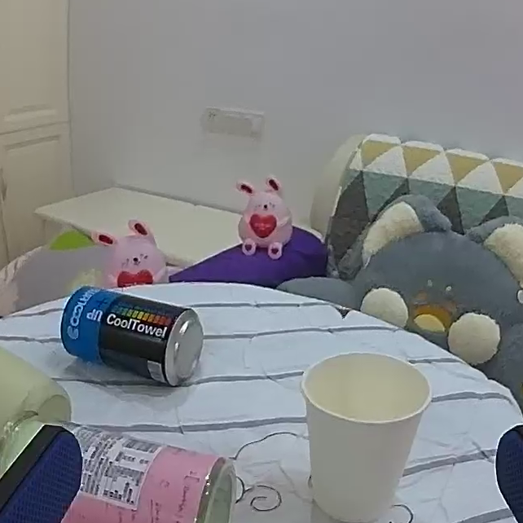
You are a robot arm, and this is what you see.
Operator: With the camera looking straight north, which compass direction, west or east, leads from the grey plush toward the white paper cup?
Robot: west
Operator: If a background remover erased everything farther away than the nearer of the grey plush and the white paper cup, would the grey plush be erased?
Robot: yes
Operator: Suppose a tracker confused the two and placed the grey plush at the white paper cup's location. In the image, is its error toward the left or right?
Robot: left
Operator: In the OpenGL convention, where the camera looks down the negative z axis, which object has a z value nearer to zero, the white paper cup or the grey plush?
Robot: the white paper cup
